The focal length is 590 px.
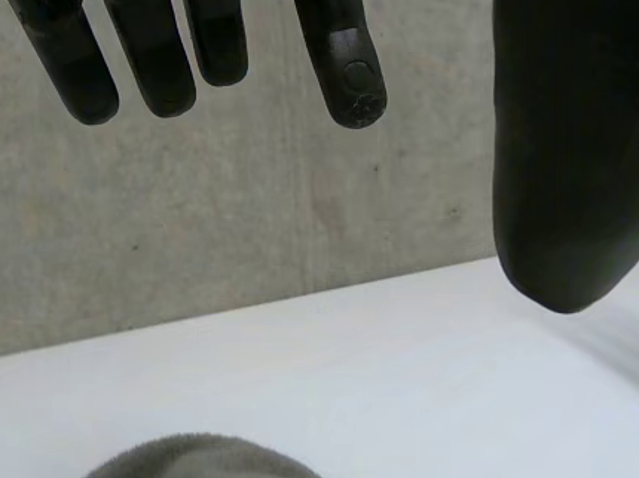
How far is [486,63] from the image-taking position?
2.477 feet

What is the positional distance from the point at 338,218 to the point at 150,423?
1.114ft

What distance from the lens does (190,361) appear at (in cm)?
63.1

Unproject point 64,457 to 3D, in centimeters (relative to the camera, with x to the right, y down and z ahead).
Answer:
(-21.6, 18.5, 49.9)

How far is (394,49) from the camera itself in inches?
27.90

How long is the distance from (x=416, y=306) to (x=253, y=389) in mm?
239

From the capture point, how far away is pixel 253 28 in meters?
0.648

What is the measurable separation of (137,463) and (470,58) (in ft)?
2.004

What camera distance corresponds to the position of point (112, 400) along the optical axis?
22.59 inches

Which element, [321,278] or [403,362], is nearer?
[403,362]

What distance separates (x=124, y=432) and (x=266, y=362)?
6.15 inches

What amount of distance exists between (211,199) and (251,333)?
16.4 centimetres

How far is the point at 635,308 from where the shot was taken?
0.677 m

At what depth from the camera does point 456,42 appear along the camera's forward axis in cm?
73.3

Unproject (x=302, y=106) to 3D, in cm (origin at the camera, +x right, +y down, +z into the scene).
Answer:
(-2.1, -16.0, 69.3)

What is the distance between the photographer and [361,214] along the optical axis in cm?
76.1

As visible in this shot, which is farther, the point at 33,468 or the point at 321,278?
the point at 321,278

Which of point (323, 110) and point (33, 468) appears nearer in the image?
point (33, 468)

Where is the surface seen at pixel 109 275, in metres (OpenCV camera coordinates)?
(-0.246, 0.042, 0.679)

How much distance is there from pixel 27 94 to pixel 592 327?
65.2 cm

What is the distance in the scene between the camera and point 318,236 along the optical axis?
2.462ft
